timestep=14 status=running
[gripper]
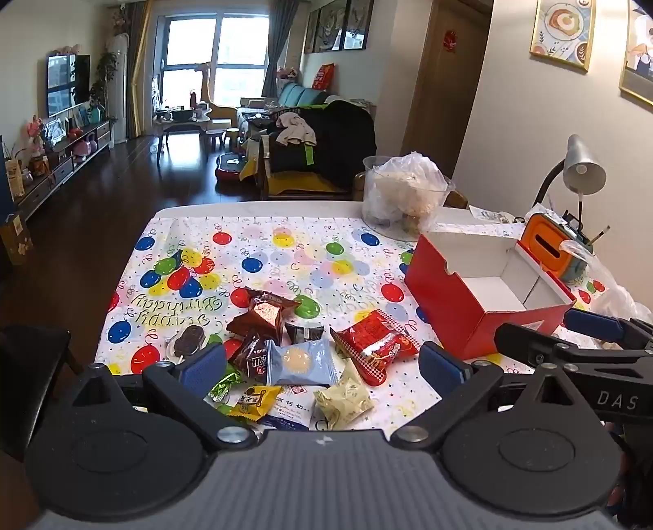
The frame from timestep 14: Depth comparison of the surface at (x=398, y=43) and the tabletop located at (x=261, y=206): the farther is the surface at (x=398, y=43).
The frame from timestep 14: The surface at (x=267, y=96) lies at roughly 4.20 metres from the camera.
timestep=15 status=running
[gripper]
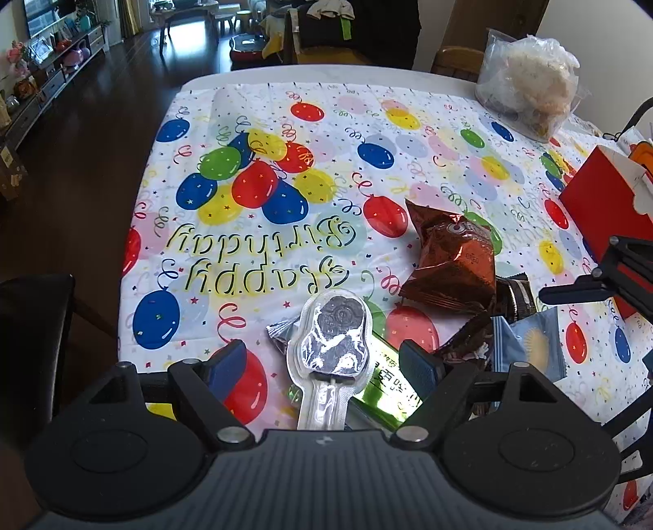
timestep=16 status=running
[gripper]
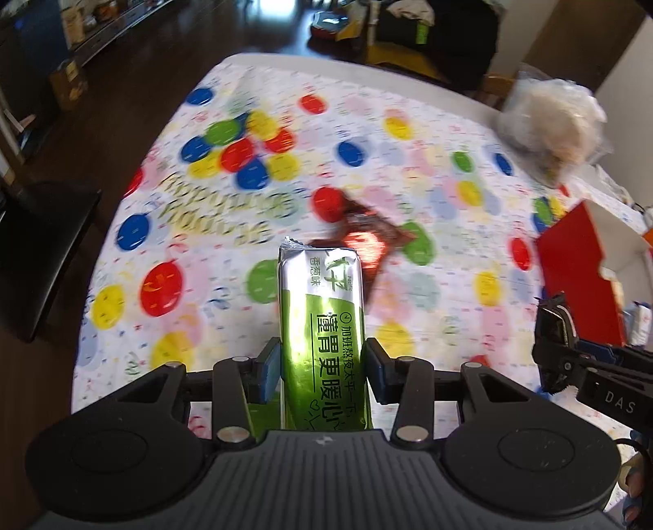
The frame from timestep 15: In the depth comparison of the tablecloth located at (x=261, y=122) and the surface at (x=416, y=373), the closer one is the surface at (x=416, y=373).
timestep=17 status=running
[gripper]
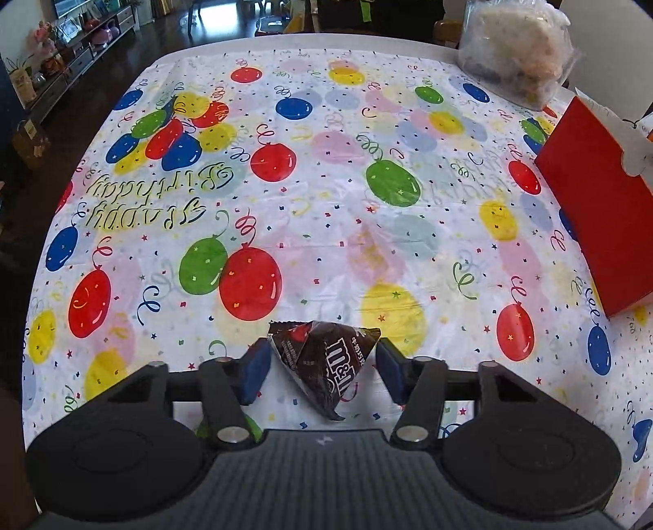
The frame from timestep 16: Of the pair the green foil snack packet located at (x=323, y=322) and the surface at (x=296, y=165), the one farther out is the surface at (x=296, y=165).
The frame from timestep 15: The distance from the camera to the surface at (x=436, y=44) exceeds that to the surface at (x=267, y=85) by 1.30 metres.
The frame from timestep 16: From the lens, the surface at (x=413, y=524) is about 0.04 metres away.
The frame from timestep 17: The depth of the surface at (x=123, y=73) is 1.76 metres.
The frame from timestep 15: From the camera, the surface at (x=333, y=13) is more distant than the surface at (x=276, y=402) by 1.09 metres.
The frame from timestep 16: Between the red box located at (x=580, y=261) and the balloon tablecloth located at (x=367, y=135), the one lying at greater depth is the balloon tablecloth.
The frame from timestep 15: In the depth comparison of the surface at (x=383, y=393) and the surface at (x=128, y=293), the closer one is the surface at (x=383, y=393).
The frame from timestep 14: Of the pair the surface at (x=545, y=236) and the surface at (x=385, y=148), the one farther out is the surface at (x=385, y=148).
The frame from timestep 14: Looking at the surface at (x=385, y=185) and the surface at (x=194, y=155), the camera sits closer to the surface at (x=385, y=185).
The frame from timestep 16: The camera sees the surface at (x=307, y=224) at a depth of 0.30 metres.
